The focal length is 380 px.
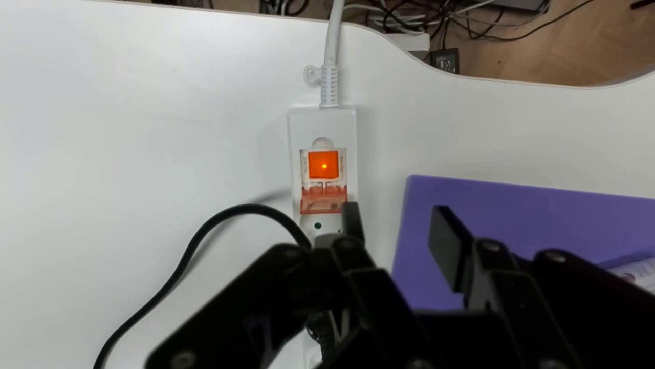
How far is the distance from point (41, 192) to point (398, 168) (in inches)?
11.79

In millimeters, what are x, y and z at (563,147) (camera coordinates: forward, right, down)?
(310, 193, -32)

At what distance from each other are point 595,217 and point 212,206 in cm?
33.2

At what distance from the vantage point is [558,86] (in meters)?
0.298

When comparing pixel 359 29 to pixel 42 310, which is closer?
pixel 359 29

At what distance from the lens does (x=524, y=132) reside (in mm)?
306

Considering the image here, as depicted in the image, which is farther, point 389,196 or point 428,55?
point 428,55

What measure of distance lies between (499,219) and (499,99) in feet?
0.337

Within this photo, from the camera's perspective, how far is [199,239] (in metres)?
0.319

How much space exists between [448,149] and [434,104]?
4.0cm

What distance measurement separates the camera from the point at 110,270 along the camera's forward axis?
0.336 m

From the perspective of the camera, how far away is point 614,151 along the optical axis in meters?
0.312

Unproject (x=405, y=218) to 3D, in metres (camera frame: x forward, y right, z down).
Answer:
(0.325, 0.066, 0.028)

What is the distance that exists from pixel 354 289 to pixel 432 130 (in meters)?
0.234

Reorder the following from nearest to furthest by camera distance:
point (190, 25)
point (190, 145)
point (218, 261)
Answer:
point (190, 25) → point (190, 145) → point (218, 261)

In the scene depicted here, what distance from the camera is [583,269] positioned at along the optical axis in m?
0.114

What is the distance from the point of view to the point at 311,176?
278 mm

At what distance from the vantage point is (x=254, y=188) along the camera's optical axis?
31.6 cm

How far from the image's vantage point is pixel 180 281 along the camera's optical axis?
34.0 cm

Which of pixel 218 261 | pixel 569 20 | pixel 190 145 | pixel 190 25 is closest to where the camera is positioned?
pixel 190 25

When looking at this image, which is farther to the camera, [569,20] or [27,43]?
[569,20]

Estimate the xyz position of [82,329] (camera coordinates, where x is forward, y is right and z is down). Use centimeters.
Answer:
(35.3, -23.2, 13.5)

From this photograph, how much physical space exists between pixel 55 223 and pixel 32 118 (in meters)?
0.089
